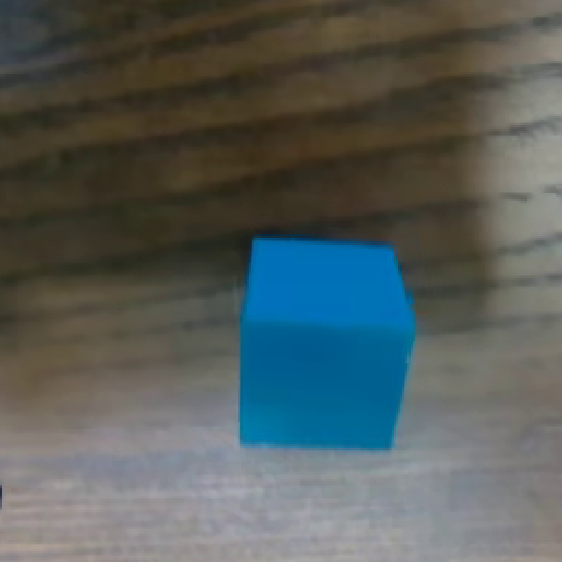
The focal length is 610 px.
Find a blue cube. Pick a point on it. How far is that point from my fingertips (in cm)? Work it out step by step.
Where the fingertips would meet: at (290, 473), depth ≈ 9.9 cm
Blue cube: at (325, 365), depth ≈ 9.1 cm
Forward = object depth − fingertip depth = 9.1 − 9.9 = -0.8 cm
Right of the fingertips ≈ 0.5 cm
Down from the fingertips ≈ -1.9 cm
Total distance = √(forward² + right² + down²) = √((-0.8)² + 0.5² + (-1.9)²) = 2.1 cm
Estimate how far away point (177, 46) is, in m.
0.09
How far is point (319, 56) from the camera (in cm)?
9.3
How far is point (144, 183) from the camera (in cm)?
10.4
